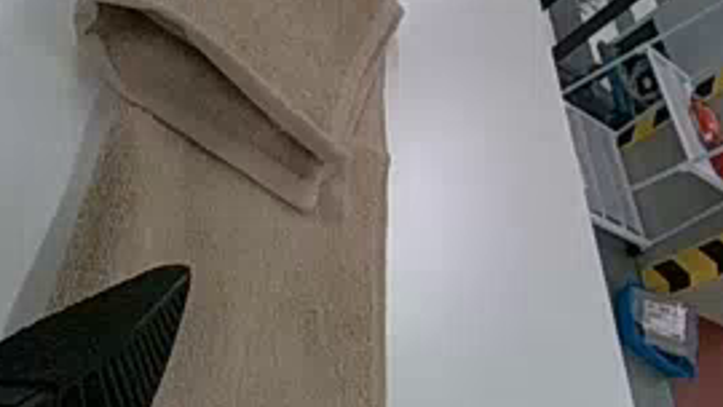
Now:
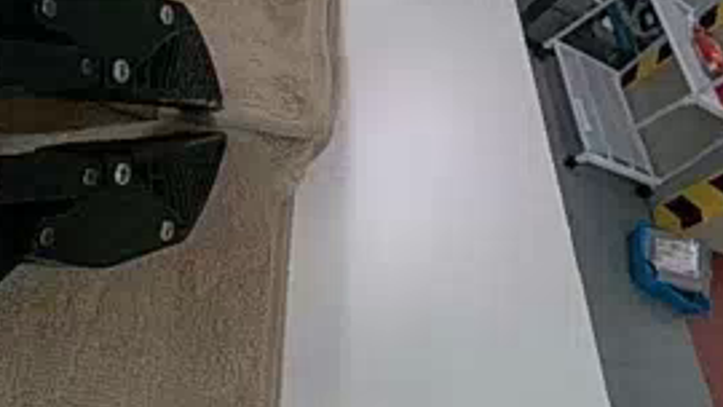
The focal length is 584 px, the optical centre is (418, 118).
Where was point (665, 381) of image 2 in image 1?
out of view
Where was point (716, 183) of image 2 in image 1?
[705, 249]
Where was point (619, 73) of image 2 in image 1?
[616, 134]
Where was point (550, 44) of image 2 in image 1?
hidden
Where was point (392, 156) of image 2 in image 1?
[468, 225]
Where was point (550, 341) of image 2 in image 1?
[598, 404]
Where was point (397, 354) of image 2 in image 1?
out of view
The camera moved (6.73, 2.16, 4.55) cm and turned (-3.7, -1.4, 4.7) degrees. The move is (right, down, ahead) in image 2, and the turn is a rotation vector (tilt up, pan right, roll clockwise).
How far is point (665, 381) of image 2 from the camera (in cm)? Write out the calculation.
Same point in image 1: out of view, so can't triangulate
Depth ≈ 169.1 cm
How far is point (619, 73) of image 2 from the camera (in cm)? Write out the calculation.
Same point in image 1: (616, 134)
Lens distortion: small
With the camera's turn undone = (616, 134) rotated by (3.7, 1.4, -4.7) degrees = (631, 79)
Disparity in x = 631 - 619 = 12 px
Pixels from centre = 631 - 418 = 213 px
Depth = (focal length * move right - pixels from centre * move ahead) / disparity = (584 * 6.73 - 213 * 4.55) / 12 = (3930.32 - 969.15) / 12 = 2961.17 / 12 = 246.8 cm
